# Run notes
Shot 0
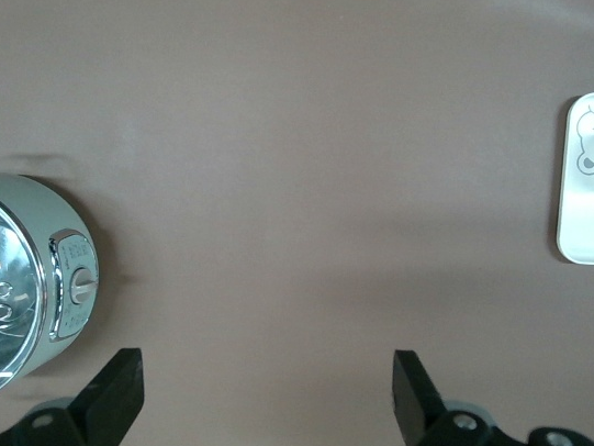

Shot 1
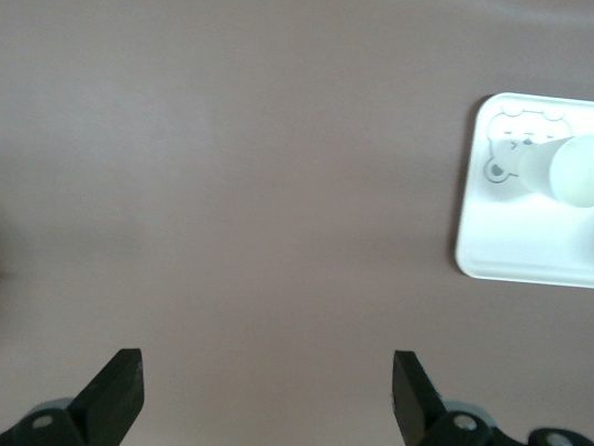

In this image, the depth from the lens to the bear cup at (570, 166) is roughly 0.426 m.
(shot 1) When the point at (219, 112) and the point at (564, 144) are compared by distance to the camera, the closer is the point at (564, 144).
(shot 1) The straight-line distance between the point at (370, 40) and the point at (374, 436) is 0.497 m.
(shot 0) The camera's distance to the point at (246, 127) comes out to 0.545 m.
